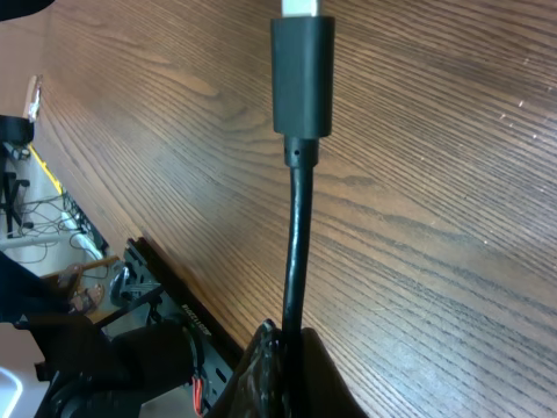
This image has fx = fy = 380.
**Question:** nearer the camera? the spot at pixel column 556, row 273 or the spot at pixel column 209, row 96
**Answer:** Of the spot at pixel column 556, row 273 and the spot at pixel column 209, row 96, nearest the camera position is the spot at pixel column 556, row 273.

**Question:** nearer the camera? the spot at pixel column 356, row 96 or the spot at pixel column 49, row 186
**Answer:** Of the spot at pixel column 356, row 96 and the spot at pixel column 49, row 186, nearest the camera position is the spot at pixel column 356, row 96.

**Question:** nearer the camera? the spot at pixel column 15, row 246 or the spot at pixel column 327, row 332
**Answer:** Of the spot at pixel column 15, row 246 and the spot at pixel column 327, row 332, nearest the camera position is the spot at pixel column 327, row 332.

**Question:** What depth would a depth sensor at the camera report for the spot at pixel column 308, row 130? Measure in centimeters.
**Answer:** Looking through the camera, the spot at pixel column 308, row 130 is about 7.9 centimeters away.

